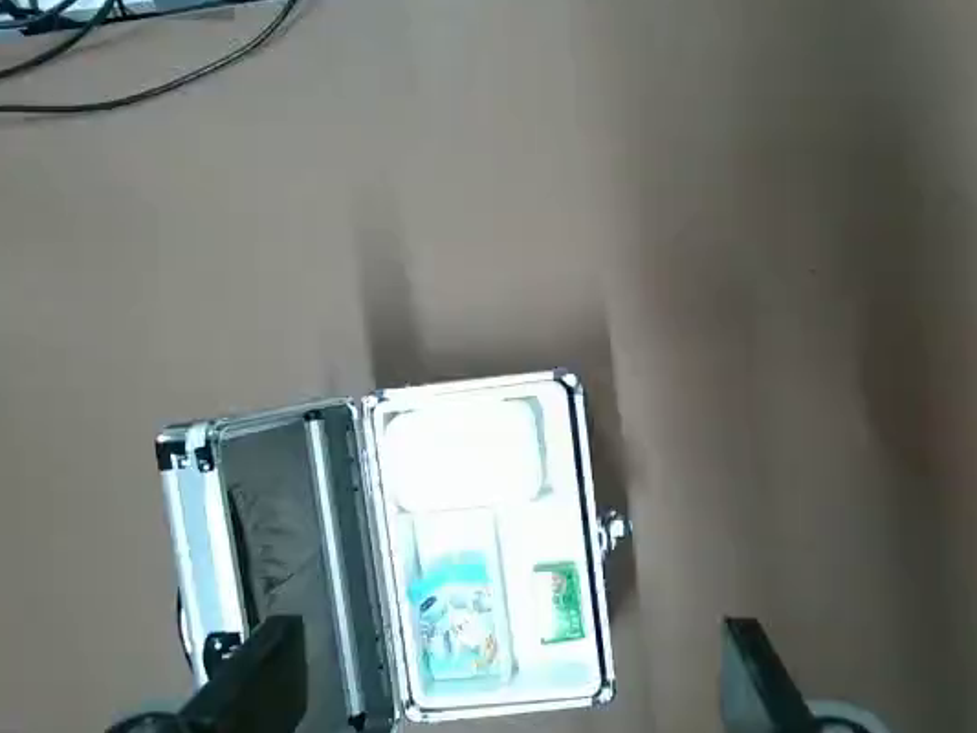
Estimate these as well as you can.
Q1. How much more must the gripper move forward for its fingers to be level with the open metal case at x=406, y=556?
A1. The open metal case at x=406, y=556: 37.7 cm.

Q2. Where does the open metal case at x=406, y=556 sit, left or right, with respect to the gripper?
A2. It's left for the open metal case at x=406, y=556.

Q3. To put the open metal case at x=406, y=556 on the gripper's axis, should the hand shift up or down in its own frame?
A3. You'd move down.

